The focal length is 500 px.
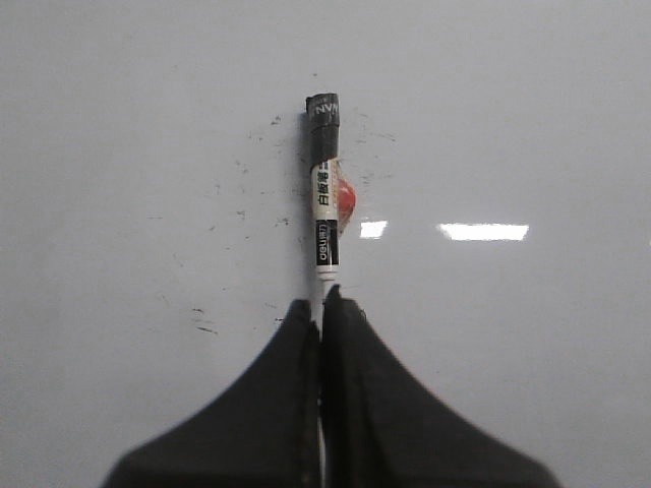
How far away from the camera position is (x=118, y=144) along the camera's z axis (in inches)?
13.36

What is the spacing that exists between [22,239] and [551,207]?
35.1 cm

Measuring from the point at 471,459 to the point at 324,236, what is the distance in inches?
9.08

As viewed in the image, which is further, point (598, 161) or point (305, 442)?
point (598, 161)

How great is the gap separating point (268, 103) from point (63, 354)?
0.212 metres

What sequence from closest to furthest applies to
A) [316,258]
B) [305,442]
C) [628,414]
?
[305,442], [316,258], [628,414]

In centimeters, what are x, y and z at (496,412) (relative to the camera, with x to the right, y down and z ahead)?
(10.8, 12.1, 32.0)

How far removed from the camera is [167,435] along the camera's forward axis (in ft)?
0.211

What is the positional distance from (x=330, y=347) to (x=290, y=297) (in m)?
0.218

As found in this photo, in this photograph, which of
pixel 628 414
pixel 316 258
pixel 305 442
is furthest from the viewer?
pixel 628 414

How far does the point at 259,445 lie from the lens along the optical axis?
0.062m

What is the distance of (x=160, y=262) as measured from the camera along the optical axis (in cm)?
33.1

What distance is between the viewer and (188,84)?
13.47 inches

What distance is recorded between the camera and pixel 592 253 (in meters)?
0.327

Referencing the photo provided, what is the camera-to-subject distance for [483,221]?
1.084 feet

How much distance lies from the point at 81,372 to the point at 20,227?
0.344 ft

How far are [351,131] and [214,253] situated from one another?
12.3 centimetres

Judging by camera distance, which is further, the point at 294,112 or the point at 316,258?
the point at 294,112

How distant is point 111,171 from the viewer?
0.338 metres

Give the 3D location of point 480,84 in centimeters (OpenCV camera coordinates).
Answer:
(10.4, -9.2, 33.8)

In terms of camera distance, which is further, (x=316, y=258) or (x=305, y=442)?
(x=316, y=258)

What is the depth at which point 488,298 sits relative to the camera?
1.068ft

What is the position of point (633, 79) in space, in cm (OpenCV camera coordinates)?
(20.5, -9.5, 33.6)
